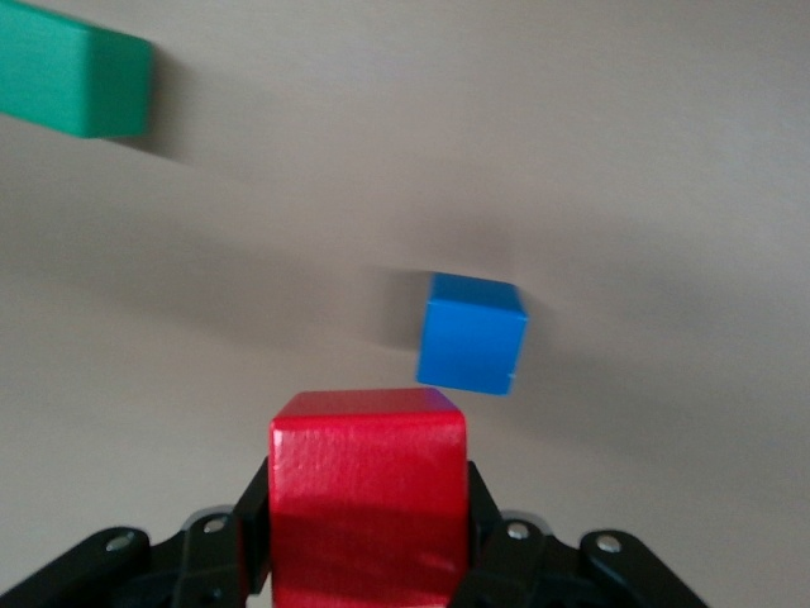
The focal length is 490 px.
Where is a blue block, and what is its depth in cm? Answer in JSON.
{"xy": [472, 333], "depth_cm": 24.8}
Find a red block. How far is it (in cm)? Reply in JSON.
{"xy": [368, 488], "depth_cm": 12.5}
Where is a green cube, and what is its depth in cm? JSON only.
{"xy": [70, 81], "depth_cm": 21.1}
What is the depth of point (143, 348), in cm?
31.3
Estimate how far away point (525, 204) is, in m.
0.266
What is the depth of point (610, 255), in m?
0.272
